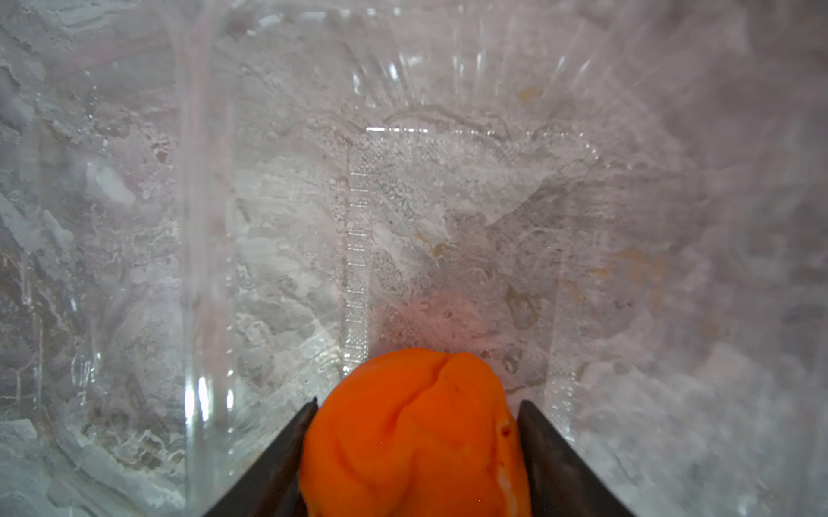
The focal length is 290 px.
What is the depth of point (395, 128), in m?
0.12
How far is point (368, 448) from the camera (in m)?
0.07
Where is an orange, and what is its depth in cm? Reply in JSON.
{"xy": [412, 440], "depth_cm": 6.8}
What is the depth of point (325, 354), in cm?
13.1
